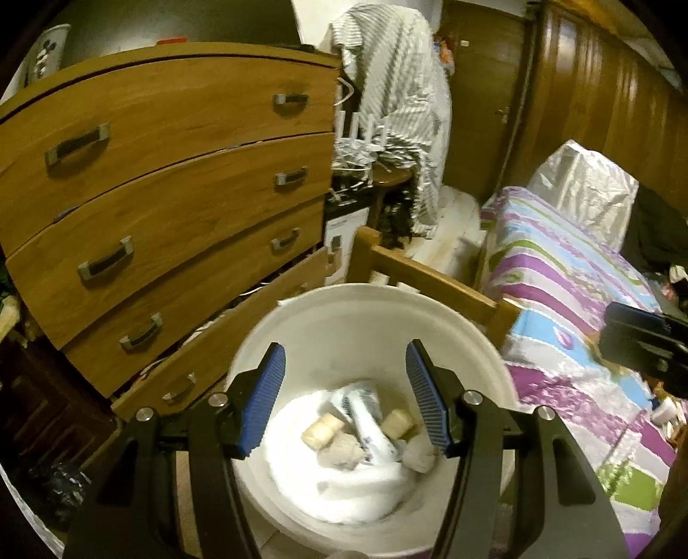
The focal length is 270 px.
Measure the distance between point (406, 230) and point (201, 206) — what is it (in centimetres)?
100.7

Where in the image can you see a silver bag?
(581, 181)

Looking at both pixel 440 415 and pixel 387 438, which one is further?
pixel 387 438

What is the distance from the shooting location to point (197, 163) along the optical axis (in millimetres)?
365

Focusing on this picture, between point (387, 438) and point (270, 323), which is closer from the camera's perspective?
point (270, 323)

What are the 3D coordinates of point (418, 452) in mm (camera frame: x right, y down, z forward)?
(92, 214, 283)

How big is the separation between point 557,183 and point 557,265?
1.293 metres

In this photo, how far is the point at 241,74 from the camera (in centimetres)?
33.3

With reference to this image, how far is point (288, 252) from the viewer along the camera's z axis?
75.2cm

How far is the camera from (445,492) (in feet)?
0.679

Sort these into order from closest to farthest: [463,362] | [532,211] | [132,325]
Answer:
[463,362] → [132,325] → [532,211]

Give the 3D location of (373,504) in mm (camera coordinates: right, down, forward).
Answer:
(35, 280, 251)

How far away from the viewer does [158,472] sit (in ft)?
0.150

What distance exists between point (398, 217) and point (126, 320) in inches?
42.82

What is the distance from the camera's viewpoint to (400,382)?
0.346 m

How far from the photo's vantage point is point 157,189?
0.323 metres

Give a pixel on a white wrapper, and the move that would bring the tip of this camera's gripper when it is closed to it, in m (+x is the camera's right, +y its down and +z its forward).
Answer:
(366, 413), offset (0.026, 0.139, 0.200)

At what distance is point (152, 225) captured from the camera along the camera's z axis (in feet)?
1.126

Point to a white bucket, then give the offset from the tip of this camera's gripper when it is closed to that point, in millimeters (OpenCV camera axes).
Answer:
[344, 314], offset (-2, -3, 158)

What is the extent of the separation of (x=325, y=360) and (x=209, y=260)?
1.156 feet
